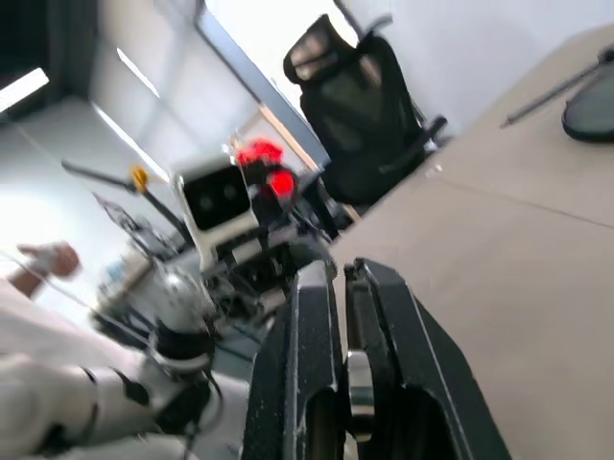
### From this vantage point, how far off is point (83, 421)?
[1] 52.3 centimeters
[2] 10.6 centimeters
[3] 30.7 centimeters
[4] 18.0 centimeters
[3]

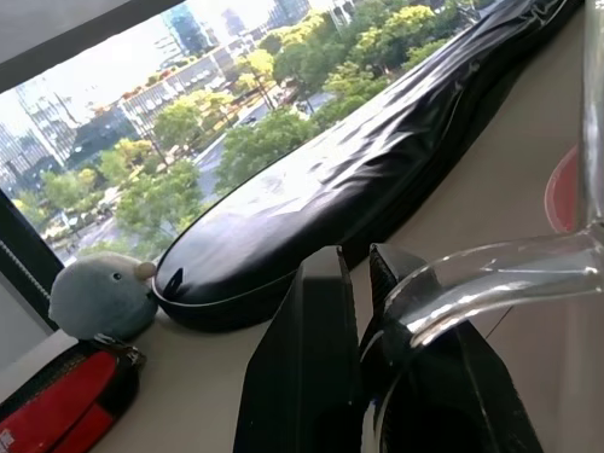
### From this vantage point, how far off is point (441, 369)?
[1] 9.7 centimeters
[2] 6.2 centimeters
[2]

